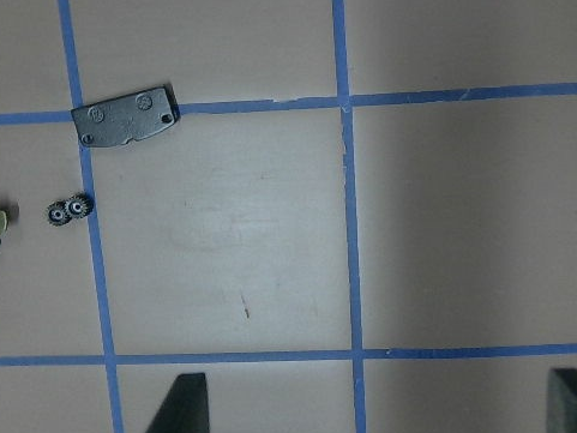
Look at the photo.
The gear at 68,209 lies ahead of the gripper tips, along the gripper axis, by 34.5 cm.
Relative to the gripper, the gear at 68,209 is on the left.
